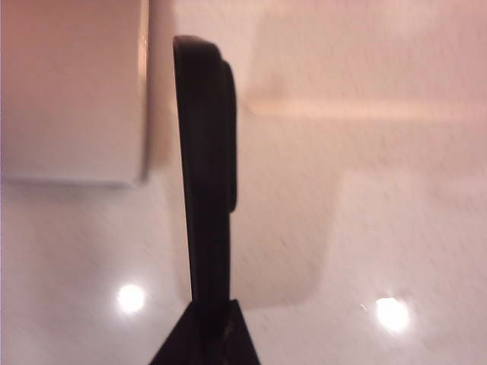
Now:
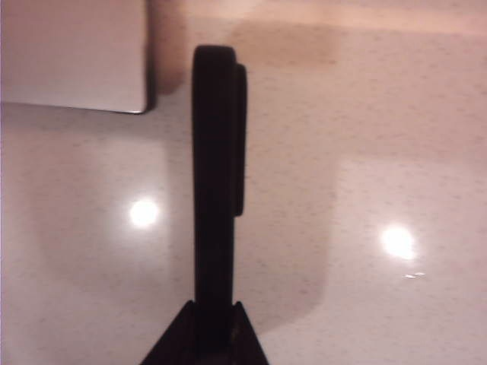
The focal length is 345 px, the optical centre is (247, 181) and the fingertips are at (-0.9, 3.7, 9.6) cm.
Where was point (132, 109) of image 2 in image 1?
[128, 177]
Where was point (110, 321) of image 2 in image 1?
out of view
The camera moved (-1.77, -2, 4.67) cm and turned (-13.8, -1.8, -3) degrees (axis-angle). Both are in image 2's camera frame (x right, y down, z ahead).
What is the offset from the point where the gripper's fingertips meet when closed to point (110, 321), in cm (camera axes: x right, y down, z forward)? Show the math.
Match in image 1: out of view, so can't triangulate
Depth ≈ 20.0 cm
Right of the camera = (x − centre x) × depth / focal length = (110 − 247) × 20.0 / 345 = -7.9 cm
Down from the camera = (y − centre y) × depth / focal length = (321 − 181) × 20.0 / 345 = 8.1 cm
From the fingertips = (right, down, depth) − fingertips = (-7.9, 8.1, 20.0) − (-0.9, 3.7, 9.6) = (-7.0, 4.4, 10.4) cm
Is that point where the fingertips would close? no
